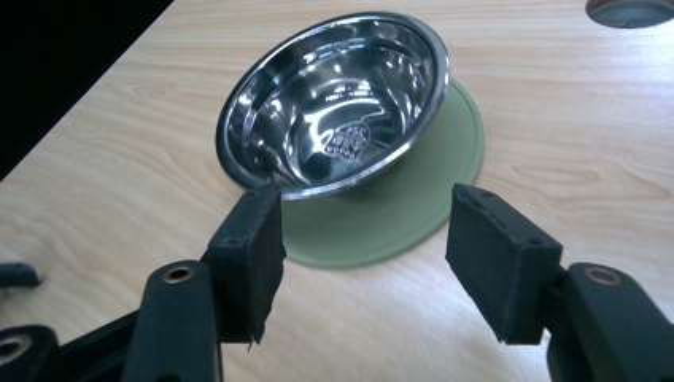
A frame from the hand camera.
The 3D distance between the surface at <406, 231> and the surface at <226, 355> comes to 4.6 inches.
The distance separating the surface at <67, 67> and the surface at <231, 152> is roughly 21.0 inches.
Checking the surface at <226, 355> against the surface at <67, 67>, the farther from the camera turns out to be the surface at <67, 67>.
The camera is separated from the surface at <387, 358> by 6.2 inches.
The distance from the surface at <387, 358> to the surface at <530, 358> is 2.3 inches.
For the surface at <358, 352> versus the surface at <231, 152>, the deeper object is the surface at <231, 152>.
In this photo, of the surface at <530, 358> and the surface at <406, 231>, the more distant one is the surface at <406, 231>.
